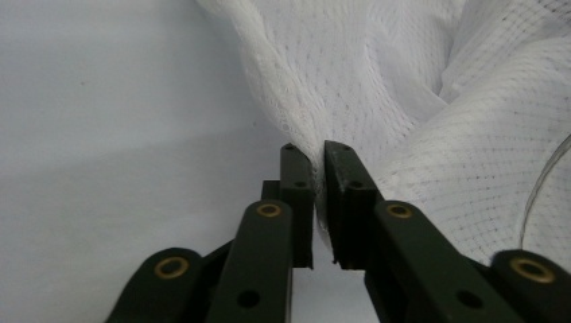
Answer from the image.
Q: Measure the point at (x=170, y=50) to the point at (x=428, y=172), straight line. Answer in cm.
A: 14.3 centimeters
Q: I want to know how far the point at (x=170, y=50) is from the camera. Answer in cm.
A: 14.4 centimeters
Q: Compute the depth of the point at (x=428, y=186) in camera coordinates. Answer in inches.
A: 5.7 inches
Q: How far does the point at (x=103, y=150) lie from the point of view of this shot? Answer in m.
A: 0.116 meters
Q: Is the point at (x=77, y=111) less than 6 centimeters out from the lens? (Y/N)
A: N
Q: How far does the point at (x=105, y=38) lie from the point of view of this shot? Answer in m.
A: 0.133 meters
